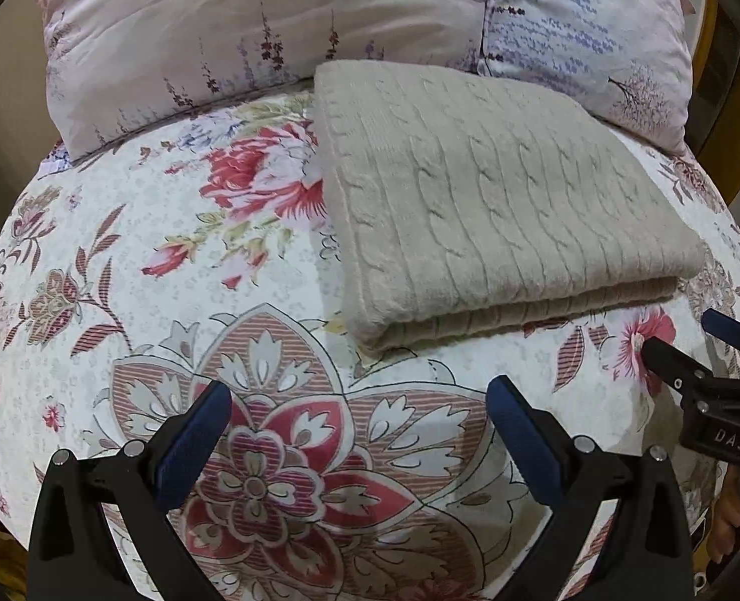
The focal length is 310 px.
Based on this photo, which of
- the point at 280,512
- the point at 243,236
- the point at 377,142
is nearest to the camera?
the point at 280,512

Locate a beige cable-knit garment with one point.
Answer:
[500, 209]

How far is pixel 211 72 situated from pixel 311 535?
0.331m

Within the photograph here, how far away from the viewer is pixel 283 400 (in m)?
0.116

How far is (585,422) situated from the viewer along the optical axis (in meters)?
0.109

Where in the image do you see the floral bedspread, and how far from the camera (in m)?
(151,248), 0.154 m

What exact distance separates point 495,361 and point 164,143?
30.2cm

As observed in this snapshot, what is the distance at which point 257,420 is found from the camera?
0.112 m

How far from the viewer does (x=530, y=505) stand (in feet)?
0.304

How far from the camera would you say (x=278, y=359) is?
0.409ft

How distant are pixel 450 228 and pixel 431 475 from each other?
9.3cm

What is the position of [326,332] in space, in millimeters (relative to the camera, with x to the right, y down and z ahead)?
(-18, 14, 131)

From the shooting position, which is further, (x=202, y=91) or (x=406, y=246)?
(x=202, y=91)

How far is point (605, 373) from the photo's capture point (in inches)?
4.73

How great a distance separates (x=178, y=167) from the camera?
189 millimetres

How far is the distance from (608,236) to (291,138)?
0.690ft

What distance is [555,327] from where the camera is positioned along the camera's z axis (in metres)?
0.133

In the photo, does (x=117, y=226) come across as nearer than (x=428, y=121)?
No

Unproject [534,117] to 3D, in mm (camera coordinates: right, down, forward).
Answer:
(98, -107, 140)
